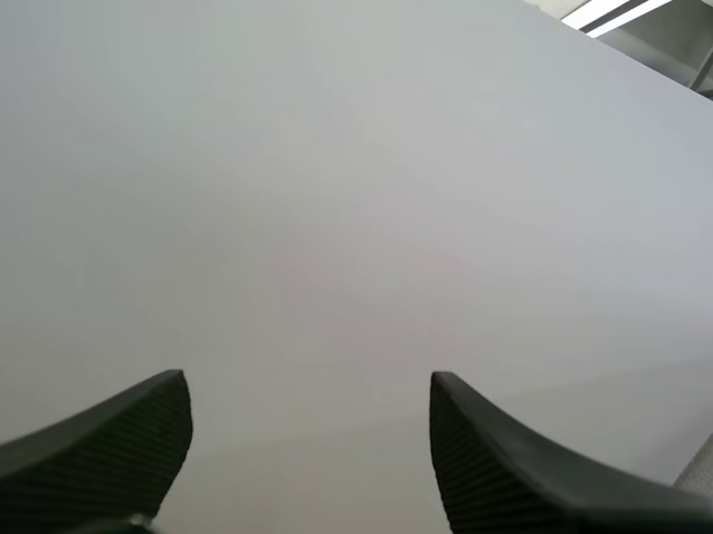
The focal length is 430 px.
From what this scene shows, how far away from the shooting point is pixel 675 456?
439 mm

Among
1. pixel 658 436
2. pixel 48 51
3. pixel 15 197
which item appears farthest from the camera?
pixel 658 436

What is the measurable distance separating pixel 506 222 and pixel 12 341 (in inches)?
18.56

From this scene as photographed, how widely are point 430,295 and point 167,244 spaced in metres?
0.24

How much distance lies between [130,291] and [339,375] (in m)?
0.21

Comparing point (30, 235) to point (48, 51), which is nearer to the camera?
point (48, 51)

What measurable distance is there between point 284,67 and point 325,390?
0.949 ft

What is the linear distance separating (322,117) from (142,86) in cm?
14.8

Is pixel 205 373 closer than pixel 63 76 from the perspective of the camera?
No

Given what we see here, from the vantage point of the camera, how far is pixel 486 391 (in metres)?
0.42

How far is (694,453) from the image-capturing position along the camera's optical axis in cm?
43.8

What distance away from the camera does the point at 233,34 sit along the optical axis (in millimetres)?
328

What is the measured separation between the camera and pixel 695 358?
40.8 centimetres

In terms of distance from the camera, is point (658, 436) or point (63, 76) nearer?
point (63, 76)

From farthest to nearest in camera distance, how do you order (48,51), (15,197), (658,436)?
(658,436) → (15,197) → (48,51)

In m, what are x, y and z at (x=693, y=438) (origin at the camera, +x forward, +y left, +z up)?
(0.433, -0.343, -0.175)

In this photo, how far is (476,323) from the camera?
0.40 m

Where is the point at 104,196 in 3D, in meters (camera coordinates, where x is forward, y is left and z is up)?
(0.372, 0.217, 0.061)

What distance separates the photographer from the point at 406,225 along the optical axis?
14.60 inches

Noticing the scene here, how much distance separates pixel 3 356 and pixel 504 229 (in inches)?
19.09

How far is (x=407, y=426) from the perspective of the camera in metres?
0.43

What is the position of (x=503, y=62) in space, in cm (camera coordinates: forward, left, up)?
(31.8, -10.9, 15.2)

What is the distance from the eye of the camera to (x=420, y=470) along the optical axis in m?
0.45
